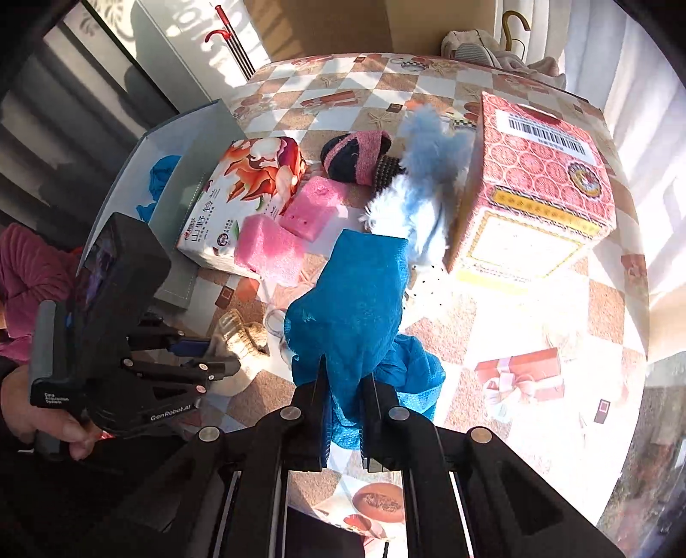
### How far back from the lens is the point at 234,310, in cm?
25.6 centimetres.

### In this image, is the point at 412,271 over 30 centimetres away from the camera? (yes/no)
No.

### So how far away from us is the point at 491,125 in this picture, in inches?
3.9 inches.

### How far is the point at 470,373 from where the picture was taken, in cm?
20.4 centimetres.

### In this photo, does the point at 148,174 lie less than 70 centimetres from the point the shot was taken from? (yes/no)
Yes.

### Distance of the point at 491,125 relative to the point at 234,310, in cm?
26.5 centimetres.

